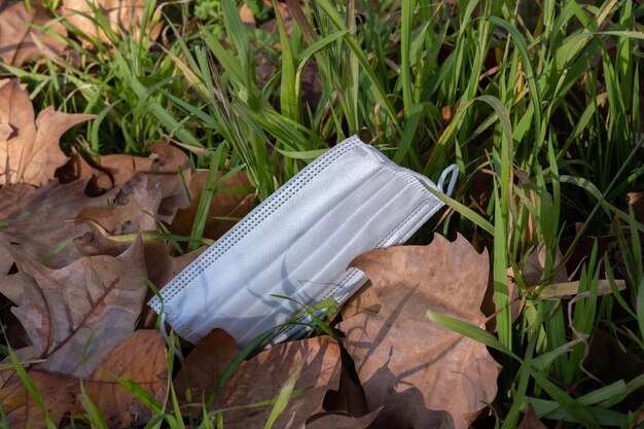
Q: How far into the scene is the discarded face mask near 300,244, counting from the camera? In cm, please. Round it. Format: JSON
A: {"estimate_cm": 77}
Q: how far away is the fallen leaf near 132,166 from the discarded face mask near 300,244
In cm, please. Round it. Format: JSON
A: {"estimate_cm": 21}
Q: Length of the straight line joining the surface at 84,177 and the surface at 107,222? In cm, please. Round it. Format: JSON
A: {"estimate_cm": 10}
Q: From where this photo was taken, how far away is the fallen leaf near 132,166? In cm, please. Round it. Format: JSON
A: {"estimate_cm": 92}
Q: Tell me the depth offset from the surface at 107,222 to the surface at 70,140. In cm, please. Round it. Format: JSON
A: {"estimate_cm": 14}
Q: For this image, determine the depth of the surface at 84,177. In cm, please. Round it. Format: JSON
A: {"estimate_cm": 93}
